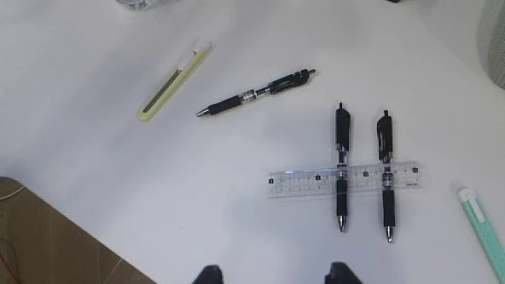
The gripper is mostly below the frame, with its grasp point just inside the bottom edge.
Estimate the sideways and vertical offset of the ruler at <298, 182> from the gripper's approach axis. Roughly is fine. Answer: It's 4 centimetres to the right and 11 centimetres down.
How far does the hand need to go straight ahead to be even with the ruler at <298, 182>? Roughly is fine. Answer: Approx. 31 centimetres.
